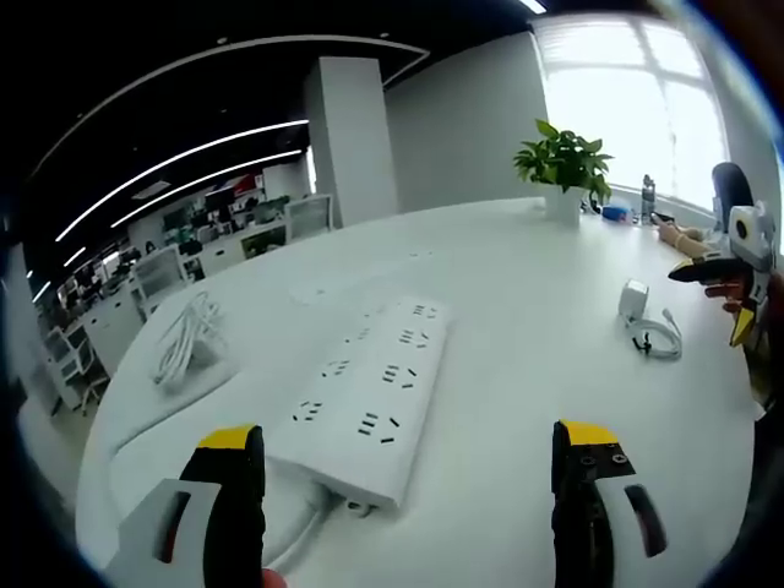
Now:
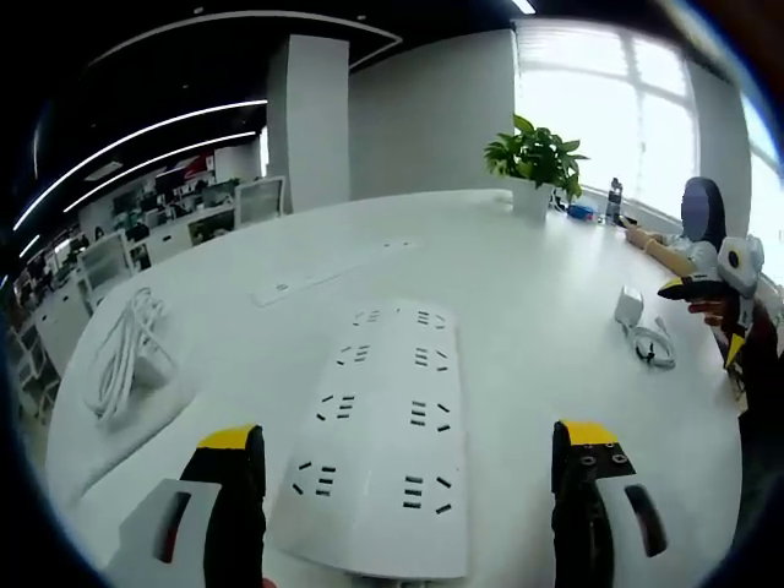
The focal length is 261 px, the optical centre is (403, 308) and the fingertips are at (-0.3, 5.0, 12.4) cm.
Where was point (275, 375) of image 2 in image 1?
[301, 354]
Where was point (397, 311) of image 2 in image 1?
[398, 304]
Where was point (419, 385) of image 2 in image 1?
[398, 356]
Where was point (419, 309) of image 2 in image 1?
[418, 303]
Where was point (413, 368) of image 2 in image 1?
[397, 344]
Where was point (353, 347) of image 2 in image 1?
[358, 330]
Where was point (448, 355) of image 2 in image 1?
[431, 337]
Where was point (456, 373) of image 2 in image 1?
[436, 353]
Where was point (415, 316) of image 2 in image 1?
[413, 309]
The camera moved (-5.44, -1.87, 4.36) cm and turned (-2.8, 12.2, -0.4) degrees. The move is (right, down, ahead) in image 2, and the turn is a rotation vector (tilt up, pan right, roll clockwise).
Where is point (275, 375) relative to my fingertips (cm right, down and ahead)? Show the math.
Same point in image 1: (301, 354)
Lens distortion: too large to triangulate
Depth ≈ 19.0 cm
Right of the camera ≈ -10.5 cm
Down from the camera ≈ 5.5 cm
From the fingertips = (right, down, depth) - fingertips = (-10.5, 5.5, 19.0) - (-0.3, 5.0, 12.4) = (-10.2, 0.5, 6.6) cm
If I closed now, would that point be between the fingertips? no
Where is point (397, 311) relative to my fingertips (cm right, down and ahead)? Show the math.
Same point in image 1: (398, 304)
Lens distortion: small
Corrected for the turn = (398, 304) rotated by (2.8, -12.2, 0.4) degrees = (341, 291)
Shift in x = 341 - 397 = -56 px
Pixels from centre = 341 - 403 = -62 px
Depth = (focal length * move right - pixels from centre * move ahead) / shift = (261 * (-5.44) - (-62) * 4.36) / (-56) = (-1419.84 - (-270.32)) / (-56) = -1149.52 / (-56) = 20.5 cm
Right of the camera = (x - centre x) * depth / focal length = (397 - 403) * 20.5 / 261 = -0.5 cm
Down from the camera = (y - centre y) * depth / focal length = (311 - 308) * 20.5 / 261 = 0.2 cm
From the fingertips = (right, down, depth) - fingertips = (-0.5, 0.2, 20.5) - (-0.3, 5.0, 12.4) = (-0.2, -4.8, 8.1) cm
If I closed now, would that point be between the fingertips? no
